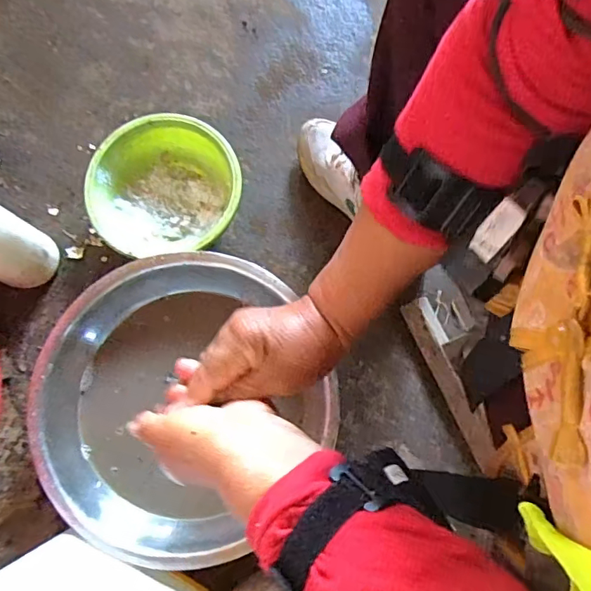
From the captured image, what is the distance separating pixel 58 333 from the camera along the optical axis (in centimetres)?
57.0

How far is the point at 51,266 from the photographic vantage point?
0.66 m

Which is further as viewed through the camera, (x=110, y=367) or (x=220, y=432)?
(x=110, y=367)

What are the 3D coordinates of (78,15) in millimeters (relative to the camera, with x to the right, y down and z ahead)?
(-323, -417, 743)

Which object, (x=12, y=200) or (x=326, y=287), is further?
(x=12, y=200)

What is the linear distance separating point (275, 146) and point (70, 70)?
324 millimetres

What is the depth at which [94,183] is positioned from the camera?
25.07 inches

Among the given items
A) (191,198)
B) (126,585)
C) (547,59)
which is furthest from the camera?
(191,198)

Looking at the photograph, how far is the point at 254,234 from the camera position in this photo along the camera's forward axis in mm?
685

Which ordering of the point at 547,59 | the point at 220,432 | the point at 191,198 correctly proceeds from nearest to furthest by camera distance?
the point at 547,59, the point at 220,432, the point at 191,198

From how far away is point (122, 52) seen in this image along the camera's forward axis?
730mm

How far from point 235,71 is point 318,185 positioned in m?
0.22

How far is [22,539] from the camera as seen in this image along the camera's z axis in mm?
614

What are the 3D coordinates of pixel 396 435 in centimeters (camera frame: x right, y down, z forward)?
(12.9, 17.8, 63.6)

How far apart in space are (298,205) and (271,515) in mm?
488

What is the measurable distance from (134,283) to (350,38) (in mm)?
485

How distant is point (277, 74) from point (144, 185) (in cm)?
25.5

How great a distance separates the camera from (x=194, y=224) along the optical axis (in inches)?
26.76

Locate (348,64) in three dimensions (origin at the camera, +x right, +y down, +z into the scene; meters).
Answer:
(0.078, -0.343, 0.740)

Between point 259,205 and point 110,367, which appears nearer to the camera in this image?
point 110,367

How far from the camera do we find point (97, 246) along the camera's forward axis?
674 millimetres

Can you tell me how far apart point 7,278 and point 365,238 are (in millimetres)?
500

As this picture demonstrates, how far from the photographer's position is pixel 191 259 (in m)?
0.59
